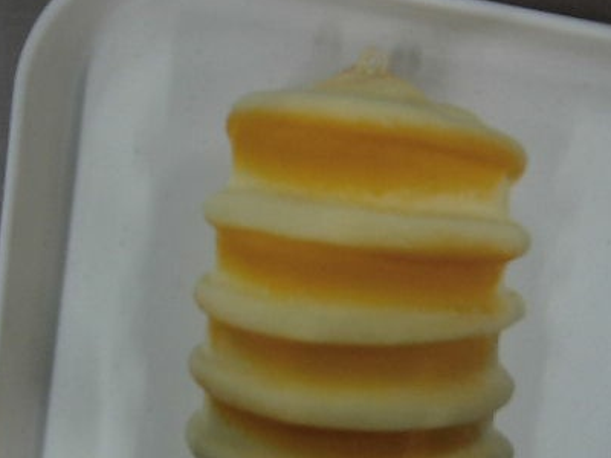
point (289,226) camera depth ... 123 millimeters
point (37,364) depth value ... 166 millimeters
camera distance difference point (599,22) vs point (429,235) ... 34 millimeters
